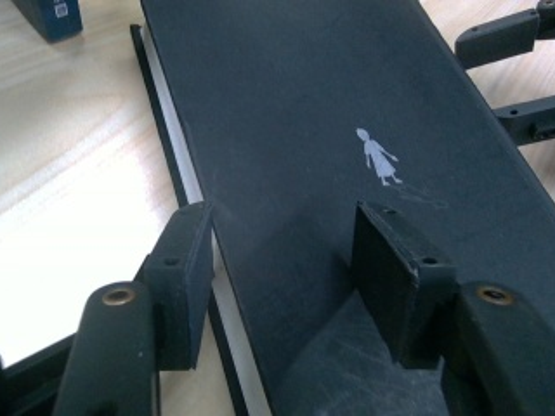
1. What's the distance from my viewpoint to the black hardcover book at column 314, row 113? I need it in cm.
Around 14.6 cm.
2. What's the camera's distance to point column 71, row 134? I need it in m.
Around 0.140 m.
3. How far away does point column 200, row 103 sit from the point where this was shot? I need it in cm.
Around 13.3 cm.
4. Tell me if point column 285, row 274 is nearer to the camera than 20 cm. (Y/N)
Y.
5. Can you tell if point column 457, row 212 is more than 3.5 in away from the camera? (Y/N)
Y.
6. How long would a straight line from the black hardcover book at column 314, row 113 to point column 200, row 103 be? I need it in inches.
Around 1.7 in.
